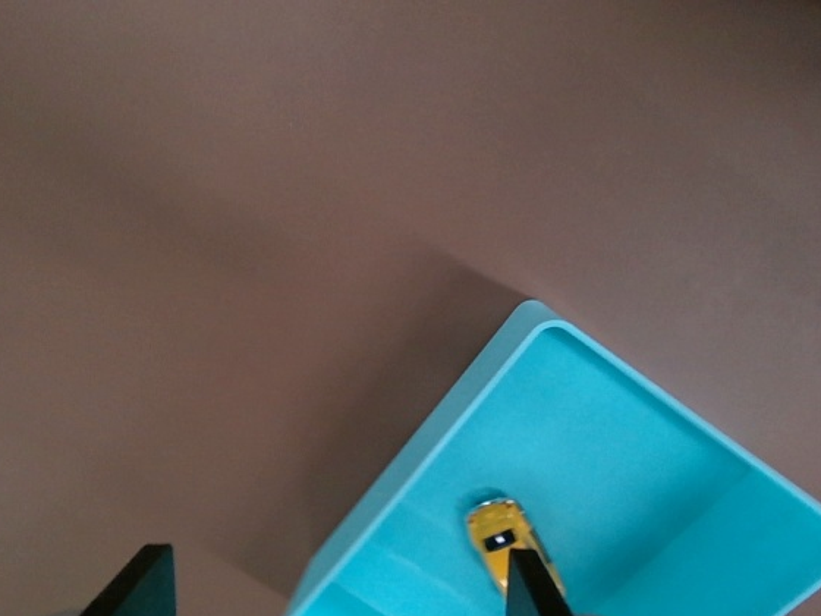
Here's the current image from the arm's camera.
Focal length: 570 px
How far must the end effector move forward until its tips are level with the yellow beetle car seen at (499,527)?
26 cm.
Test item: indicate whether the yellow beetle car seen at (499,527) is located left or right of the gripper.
Right.
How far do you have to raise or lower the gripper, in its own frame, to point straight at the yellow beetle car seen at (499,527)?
Down by 10 cm.
